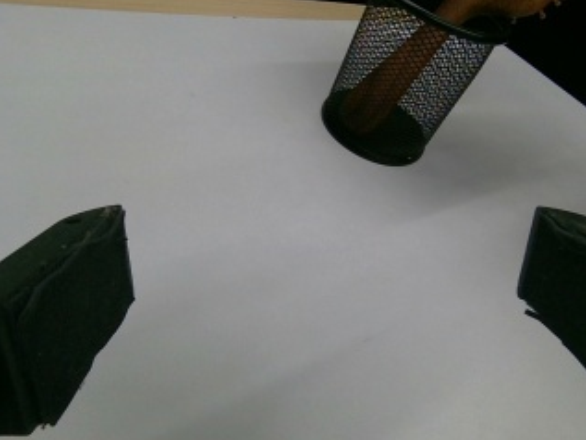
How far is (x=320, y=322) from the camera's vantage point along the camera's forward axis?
0.185m

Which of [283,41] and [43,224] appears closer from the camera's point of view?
[43,224]

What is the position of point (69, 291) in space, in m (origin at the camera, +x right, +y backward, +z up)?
(-0.037, -0.066, -0.012)

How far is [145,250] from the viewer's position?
18.2 centimetres

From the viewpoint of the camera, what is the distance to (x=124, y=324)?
6.22 inches

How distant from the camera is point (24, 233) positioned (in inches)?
6.72

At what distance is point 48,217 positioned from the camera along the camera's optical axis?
179mm

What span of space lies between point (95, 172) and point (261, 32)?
0.731 feet

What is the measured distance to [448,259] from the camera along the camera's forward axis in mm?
236

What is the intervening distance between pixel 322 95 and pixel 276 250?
0.164 metres

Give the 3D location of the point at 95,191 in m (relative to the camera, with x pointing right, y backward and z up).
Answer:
(-0.095, -0.195, 0.014)

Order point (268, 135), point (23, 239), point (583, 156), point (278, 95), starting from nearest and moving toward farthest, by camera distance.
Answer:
point (23, 239), point (268, 135), point (278, 95), point (583, 156)

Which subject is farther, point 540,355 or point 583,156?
point 583,156

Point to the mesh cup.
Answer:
(411, 82)

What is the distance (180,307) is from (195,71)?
0.612 feet

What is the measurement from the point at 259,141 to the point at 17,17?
18.2 cm

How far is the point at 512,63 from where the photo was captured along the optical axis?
50.3cm

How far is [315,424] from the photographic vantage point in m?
0.155
